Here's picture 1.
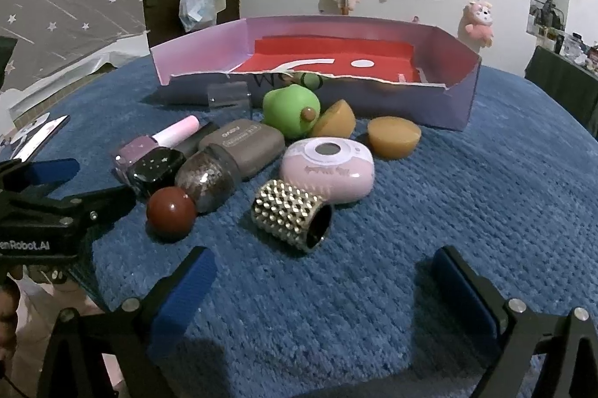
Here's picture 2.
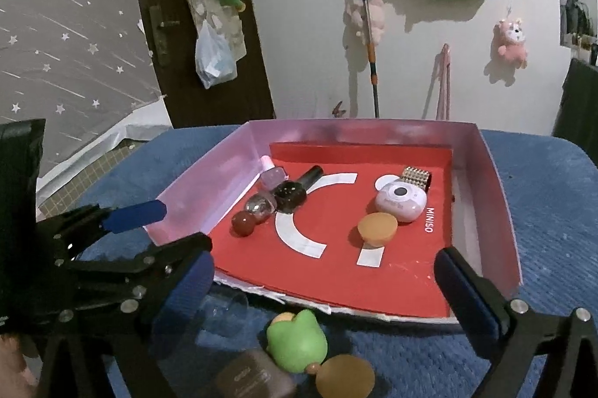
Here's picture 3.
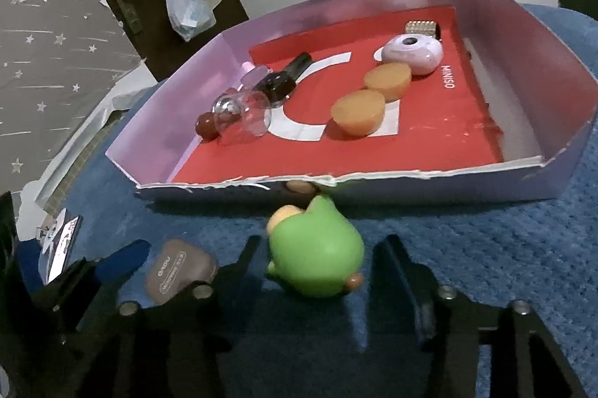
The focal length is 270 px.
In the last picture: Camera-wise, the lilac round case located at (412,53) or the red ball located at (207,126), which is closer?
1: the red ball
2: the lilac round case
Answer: 2
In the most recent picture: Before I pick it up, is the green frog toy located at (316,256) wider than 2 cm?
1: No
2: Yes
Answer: 2
